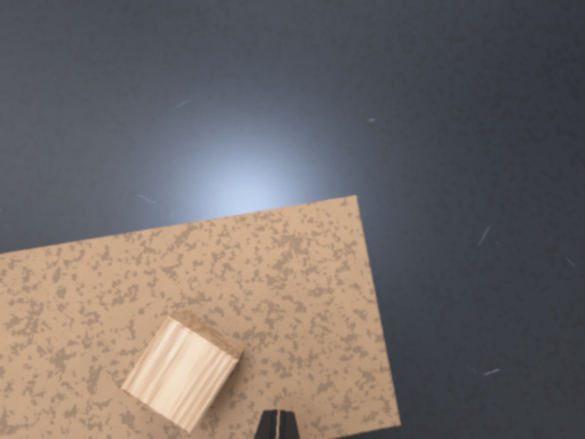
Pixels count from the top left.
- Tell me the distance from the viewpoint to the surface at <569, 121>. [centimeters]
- 22.7 cm.
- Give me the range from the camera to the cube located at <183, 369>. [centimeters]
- 14.8 cm.
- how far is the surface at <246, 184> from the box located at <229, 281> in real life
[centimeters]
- 5.7 cm.
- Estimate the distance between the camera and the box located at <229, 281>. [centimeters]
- 18.2 cm.
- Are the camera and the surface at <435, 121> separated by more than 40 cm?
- Nope.
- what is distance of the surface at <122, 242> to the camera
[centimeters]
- 18.3 cm.
